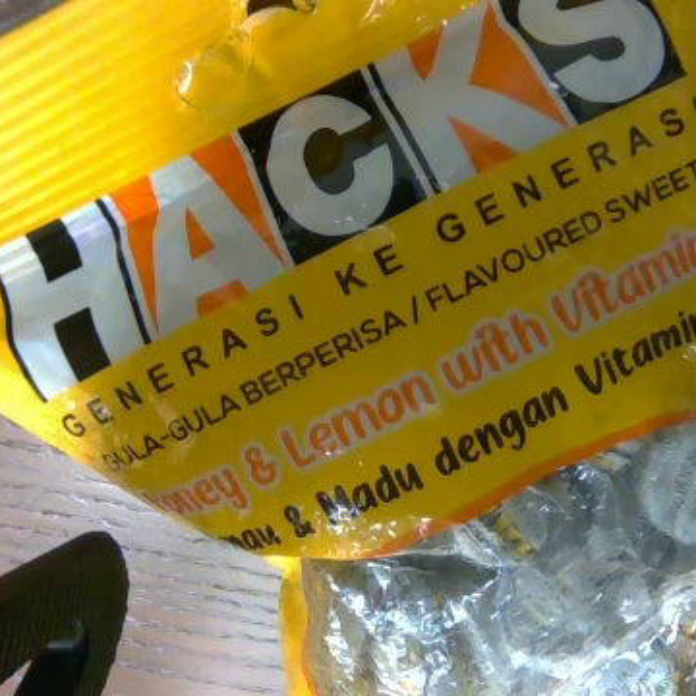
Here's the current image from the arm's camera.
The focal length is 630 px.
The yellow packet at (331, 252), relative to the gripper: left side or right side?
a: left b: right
a
